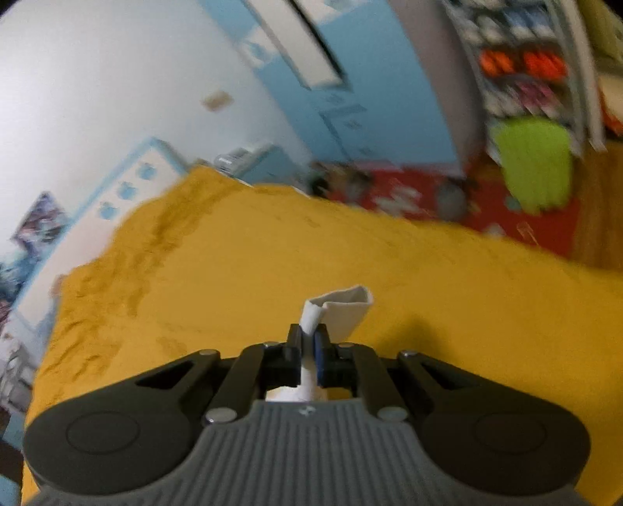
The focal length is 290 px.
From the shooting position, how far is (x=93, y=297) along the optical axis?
1.06 meters

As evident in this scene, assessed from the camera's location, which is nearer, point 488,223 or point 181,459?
point 181,459

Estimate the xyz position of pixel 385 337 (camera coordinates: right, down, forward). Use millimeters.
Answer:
(76, 73, 272)

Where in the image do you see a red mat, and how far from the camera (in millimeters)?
[506, 210], 1000 millimeters

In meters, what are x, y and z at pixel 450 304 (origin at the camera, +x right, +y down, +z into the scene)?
(0.137, 0.040, 0.255)

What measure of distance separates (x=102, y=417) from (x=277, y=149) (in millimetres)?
1614

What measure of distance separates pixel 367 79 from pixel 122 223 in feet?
4.44

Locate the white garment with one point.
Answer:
(343, 311)

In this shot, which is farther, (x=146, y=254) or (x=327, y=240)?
(x=146, y=254)

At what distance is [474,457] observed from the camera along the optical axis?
0.132 feet

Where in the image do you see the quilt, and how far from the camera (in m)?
[447,295], 0.265 m

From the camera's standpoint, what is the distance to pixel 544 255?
0.785ft

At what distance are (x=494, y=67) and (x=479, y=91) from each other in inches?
7.78

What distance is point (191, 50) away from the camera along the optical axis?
138.1 centimetres

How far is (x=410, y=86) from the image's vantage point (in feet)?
3.19

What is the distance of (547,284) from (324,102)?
153.8 cm

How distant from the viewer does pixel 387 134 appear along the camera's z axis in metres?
1.33

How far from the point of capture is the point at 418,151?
1276mm

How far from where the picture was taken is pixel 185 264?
0.76 m

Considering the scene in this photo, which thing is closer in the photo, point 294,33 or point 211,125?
point 294,33
